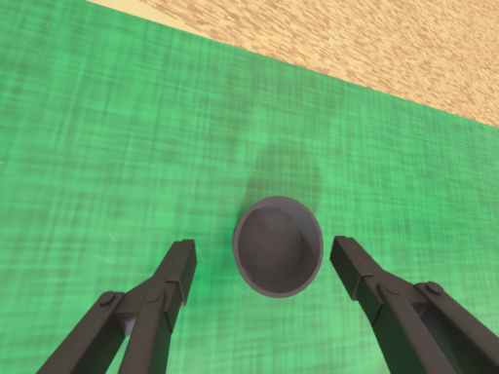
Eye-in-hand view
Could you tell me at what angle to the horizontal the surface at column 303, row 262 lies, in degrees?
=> 80
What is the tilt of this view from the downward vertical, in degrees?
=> 20
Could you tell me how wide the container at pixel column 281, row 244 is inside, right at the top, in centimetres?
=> 5.8
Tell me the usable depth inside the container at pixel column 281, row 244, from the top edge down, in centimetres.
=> 1.9
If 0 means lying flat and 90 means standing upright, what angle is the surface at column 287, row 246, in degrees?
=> 0
